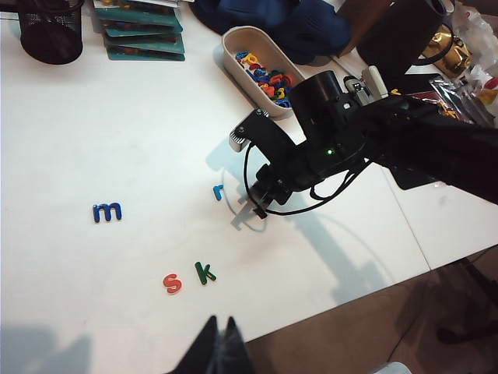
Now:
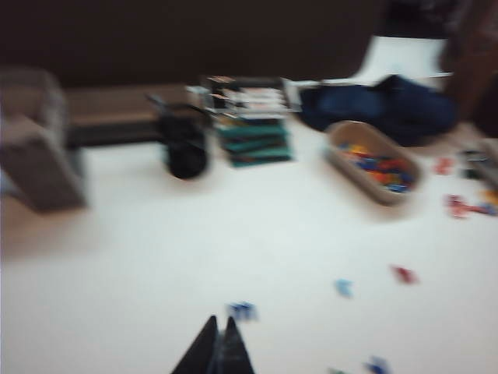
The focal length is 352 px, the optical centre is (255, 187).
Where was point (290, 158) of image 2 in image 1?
[179, 57]
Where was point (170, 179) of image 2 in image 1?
[27, 60]
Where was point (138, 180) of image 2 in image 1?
out of view
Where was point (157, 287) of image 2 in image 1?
[8, 185]
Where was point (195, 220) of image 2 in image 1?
[59, 113]
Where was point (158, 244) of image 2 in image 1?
[9, 136]
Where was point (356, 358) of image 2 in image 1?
[226, 258]
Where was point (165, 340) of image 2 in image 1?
[18, 242]
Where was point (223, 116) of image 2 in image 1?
out of view
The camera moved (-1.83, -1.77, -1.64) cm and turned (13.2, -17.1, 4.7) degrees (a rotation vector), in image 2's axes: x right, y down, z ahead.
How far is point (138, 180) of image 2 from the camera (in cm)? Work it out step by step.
In image 1: out of view, so can't triangulate
Estimated depth: about 63.3 cm
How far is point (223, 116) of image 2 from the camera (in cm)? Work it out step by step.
In image 1: out of view, so can't triangulate
Estimated depth: about 67.8 cm
